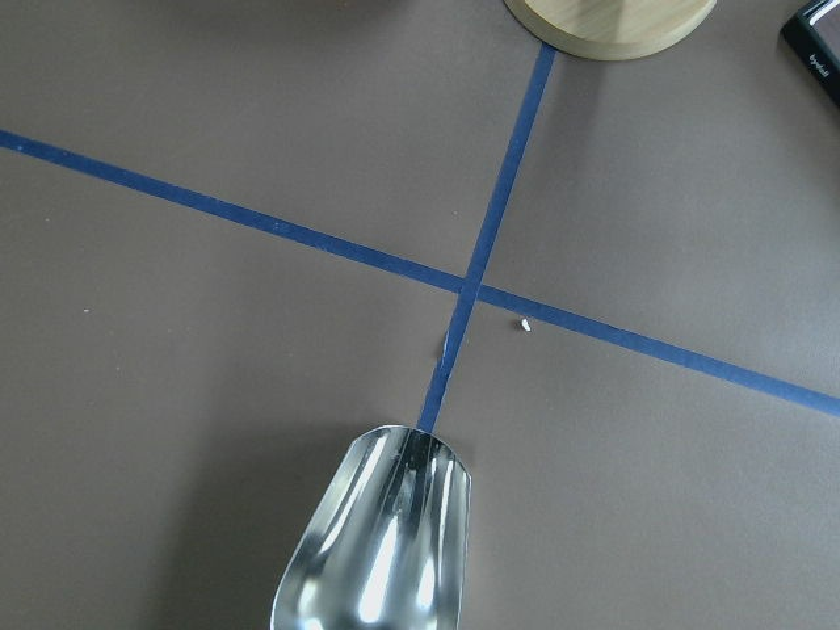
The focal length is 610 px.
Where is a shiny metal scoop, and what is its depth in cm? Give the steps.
Pixel: (381, 554)
Edge pixels: (308, 526), (466, 536)
Size in pixels = √((466 − 308)² + (536 − 526)²) = 158 px
Physical size ≈ 8.8 cm
Distance from the camera = focal length × physical size ÷ size in pixels = 610 × 8.8 ÷ 158 = 34.0 cm
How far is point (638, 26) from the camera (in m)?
0.362
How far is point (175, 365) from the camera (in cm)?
35.8
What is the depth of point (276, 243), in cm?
36.3
